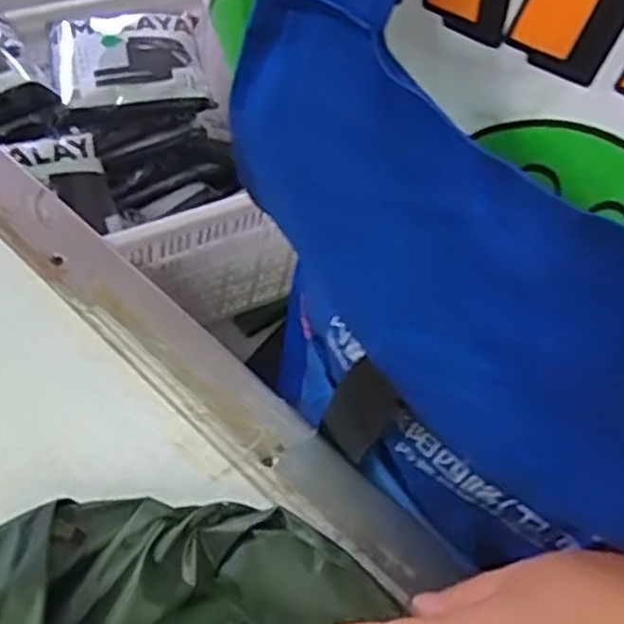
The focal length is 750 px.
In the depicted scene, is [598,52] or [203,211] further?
[203,211]

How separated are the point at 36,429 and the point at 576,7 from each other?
0.346 m

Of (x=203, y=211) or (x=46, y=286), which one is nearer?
(x=46, y=286)

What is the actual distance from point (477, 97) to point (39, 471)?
31.2 cm

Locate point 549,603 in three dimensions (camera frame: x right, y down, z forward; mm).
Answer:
(78, 96, 261)

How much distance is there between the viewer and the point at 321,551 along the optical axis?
1.104ft

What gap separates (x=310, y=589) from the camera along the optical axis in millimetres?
331

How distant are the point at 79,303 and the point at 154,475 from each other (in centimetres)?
12.6

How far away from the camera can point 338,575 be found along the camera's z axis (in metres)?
0.331

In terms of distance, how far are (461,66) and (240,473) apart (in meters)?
0.281

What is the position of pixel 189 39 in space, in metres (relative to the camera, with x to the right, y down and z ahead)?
(-0.239, -0.529, 1.429)

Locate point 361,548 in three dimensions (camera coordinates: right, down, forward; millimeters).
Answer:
(24, 122, 398)

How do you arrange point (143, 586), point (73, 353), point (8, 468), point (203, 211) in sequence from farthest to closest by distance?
point (203, 211), point (73, 353), point (8, 468), point (143, 586)

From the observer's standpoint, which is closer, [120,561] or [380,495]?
[120,561]

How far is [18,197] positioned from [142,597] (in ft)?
0.962

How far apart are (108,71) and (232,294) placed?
1.542 feet

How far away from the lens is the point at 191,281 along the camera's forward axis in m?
1.339

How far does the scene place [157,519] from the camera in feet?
1.152

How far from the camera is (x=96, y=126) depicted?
1296 millimetres

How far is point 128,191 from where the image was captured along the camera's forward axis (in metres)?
1.497

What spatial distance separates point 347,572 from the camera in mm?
330

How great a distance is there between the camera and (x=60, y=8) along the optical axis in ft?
4.691

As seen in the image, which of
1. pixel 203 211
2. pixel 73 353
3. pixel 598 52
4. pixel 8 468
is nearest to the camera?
pixel 598 52
